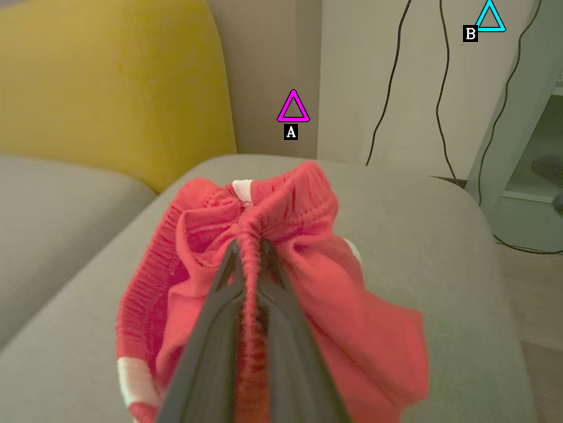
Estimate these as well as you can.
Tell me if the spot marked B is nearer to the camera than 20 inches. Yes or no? no
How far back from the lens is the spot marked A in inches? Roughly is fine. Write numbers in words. thirty-one inches
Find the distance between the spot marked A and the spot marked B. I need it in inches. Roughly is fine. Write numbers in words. twenty inches
